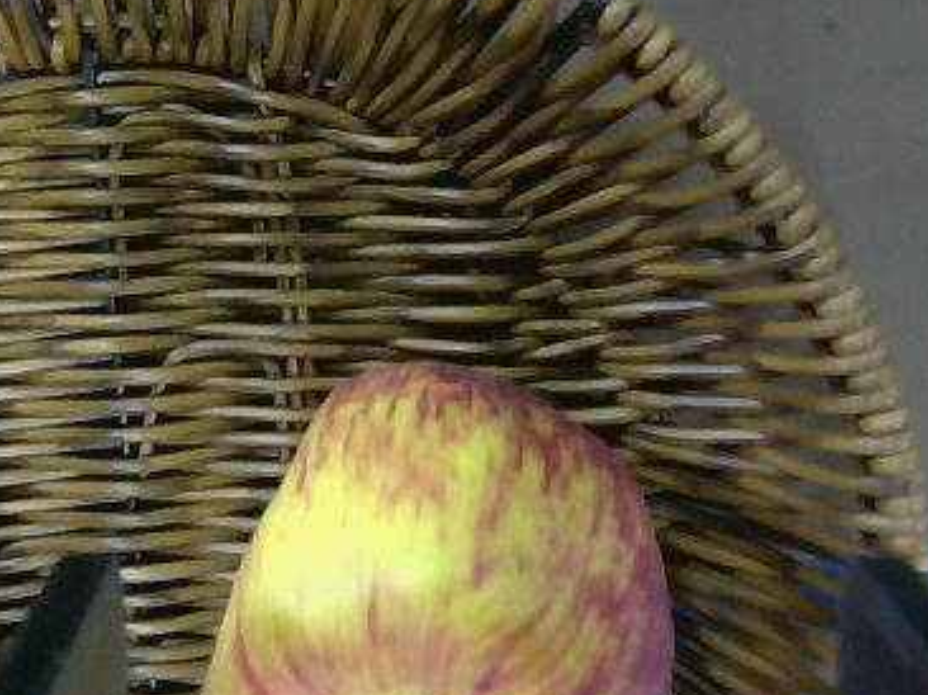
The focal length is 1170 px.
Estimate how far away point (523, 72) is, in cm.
18.5
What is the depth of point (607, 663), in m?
0.146
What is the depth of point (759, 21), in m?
0.205
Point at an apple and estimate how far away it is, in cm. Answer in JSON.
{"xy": [429, 607], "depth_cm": 14.1}
